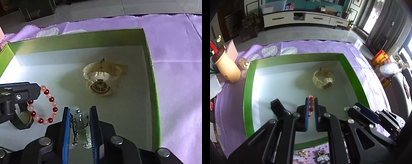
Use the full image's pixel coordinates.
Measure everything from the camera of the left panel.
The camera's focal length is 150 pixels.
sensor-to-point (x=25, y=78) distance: 30.2cm
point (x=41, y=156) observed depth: 6.2cm
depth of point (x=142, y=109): 22.0cm
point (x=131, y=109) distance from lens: 22.4cm
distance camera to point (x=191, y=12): 121.3cm
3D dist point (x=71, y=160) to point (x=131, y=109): 11.3cm
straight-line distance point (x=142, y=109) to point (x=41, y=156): 18.1cm
